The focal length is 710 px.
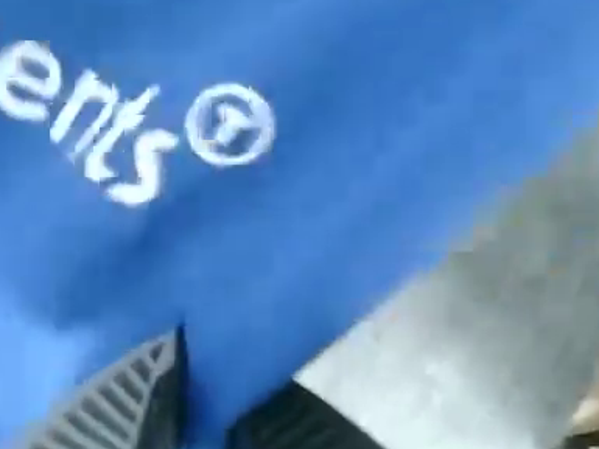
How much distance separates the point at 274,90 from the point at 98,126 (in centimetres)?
3.5

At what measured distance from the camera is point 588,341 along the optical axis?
0.708ft

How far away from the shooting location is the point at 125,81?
134mm

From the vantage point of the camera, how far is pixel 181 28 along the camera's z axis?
13.0 centimetres

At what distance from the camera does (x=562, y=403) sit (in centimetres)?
22.6

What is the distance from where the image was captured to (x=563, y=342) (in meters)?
0.21

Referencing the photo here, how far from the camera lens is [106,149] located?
13.7 centimetres

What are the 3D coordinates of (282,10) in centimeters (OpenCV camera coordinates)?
(-0.3, -4.0, 13.3)

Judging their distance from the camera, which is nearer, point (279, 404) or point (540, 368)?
point (279, 404)

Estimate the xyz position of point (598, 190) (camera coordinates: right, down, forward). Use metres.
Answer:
(0.075, -0.009, 0.188)

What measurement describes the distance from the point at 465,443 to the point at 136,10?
0.16m

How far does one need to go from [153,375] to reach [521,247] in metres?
0.11

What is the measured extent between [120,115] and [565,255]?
0.12 metres

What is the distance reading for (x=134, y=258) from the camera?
0.14 m

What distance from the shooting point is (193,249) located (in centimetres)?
13.7

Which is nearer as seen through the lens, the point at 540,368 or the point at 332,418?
the point at 332,418

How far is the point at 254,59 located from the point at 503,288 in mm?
97

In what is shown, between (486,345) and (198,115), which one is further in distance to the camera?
(486,345)

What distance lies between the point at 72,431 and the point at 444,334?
120 mm

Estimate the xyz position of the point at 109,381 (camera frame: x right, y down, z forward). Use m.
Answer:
(-0.030, 0.025, 0.111)

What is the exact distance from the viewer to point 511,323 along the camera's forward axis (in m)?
0.20
